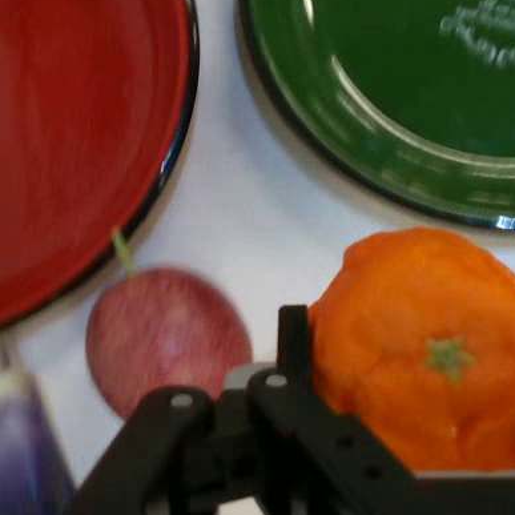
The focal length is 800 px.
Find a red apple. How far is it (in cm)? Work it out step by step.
Pixel: (165, 337)
Endpoints: (86, 356), (241, 317)
Apparent size = √((241 - 86)² + (356 - 317)²) = 160 px
Real size ≈ 5.9 cm
Distance from the camera = focal length × real size / apparent size = 800 × 5.9 / 160 = 29.5 cm
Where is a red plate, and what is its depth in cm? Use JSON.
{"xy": [23, 109], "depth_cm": 36.7}
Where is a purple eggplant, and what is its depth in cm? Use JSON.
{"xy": [12, 445], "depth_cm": 30.2}
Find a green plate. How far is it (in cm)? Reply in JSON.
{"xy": [475, 44], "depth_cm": 34.8}
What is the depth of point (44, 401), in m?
0.344
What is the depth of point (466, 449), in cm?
14.5
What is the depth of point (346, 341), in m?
0.158
